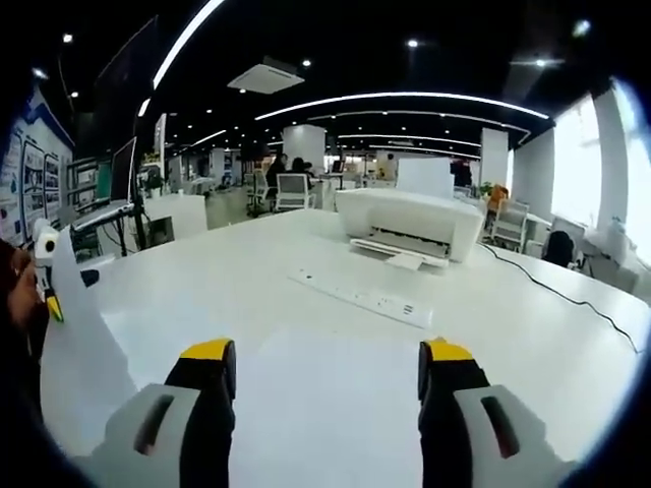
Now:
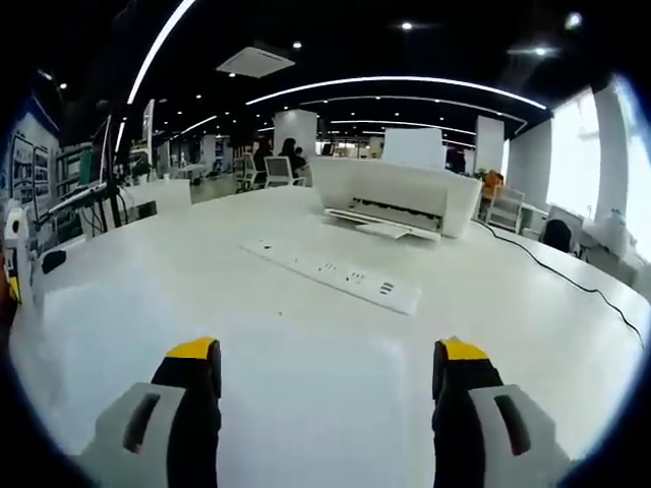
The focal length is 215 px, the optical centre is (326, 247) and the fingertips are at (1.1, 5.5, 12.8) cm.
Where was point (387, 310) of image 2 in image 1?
[409, 326]
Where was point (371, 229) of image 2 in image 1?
[396, 263]
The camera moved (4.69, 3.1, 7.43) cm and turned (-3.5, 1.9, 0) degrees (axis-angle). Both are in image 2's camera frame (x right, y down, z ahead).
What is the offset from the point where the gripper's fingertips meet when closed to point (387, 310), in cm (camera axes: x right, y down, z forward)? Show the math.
Match in image 1: (409, 326)
Lens distortion: too large to triangulate
Depth by eye ≈ 21.6 cm
Right of the camera ≈ 6.5 cm
Down from the camera ≈ 6.8 cm
From the fingertips = (right, down, depth) - fingertips = (6.5, 6.8, 21.6) - (1.1, 5.5, 12.8) = (5.4, 1.3, 8.8) cm
Would closing now pinch that exact spot? no
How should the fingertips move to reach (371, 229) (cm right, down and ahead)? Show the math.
Match in image 1: (396, 263)
Lens distortion: too large to triangulate
Depth by eye ≈ 32.0 cm
Right of the camera ≈ 6.9 cm
Down from the camera ≈ -2.7 cm
From the fingertips = (right, down, depth) - fingertips = (6.9, -2.7, 32.0) - (1.1, 5.5, 12.8) = (5.8, -8.2, 19.2) cm
Would closing now pinch that exact spot? no
